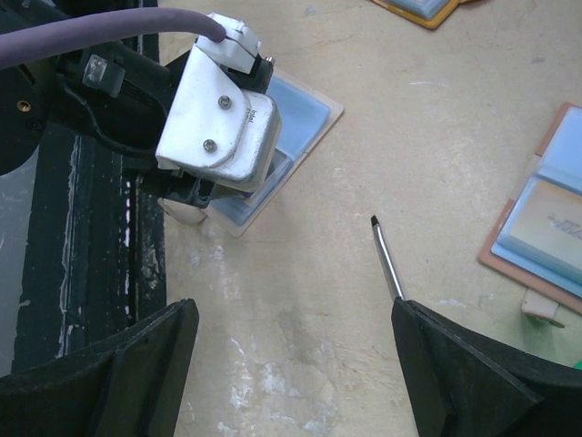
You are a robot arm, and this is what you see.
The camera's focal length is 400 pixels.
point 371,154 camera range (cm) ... 35
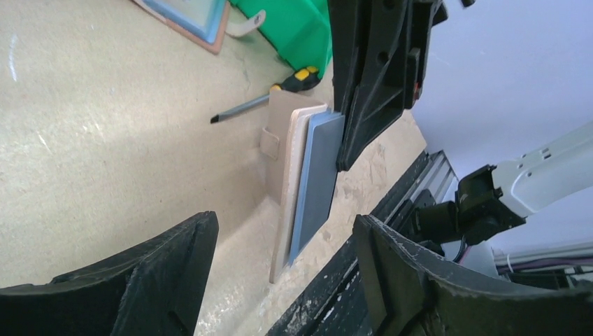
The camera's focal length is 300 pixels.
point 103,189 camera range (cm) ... 21
